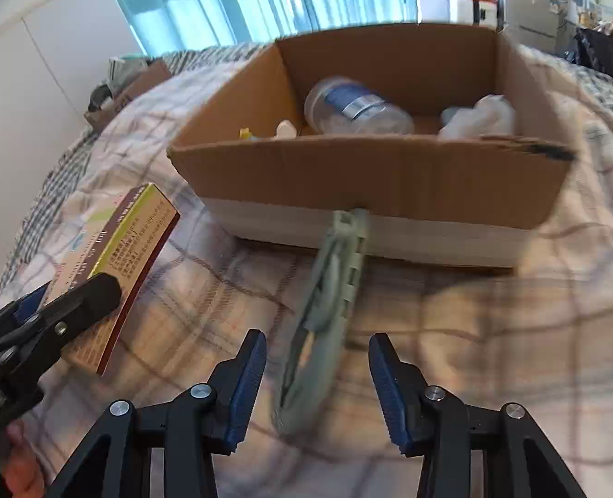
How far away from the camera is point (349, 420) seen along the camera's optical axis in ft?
0.44

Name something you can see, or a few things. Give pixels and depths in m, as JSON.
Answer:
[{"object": "cardboard box", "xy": [364, 177], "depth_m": 0.116}, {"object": "medicine box", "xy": [120, 269], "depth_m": 0.122}]

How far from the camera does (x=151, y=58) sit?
0.51m

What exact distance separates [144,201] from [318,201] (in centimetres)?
9.5

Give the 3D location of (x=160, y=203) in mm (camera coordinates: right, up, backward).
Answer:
(-84, 27, -146)

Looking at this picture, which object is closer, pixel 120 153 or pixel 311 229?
pixel 311 229

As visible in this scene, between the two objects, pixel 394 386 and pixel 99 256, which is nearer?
pixel 394 386

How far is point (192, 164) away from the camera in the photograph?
0.15m

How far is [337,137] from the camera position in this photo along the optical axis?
0.10 meters

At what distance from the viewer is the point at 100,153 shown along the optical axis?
34.3 centimetres

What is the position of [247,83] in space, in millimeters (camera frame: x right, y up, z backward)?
(-52, 146, -214)

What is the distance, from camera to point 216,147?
0.13 metres

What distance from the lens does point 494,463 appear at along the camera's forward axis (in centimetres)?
4.8

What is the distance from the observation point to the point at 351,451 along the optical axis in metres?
0.12

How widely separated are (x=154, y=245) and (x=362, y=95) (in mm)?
186

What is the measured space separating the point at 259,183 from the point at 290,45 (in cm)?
19.0

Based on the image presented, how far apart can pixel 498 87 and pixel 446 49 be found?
0.06 meters

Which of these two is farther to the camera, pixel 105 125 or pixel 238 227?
pixel 105 125
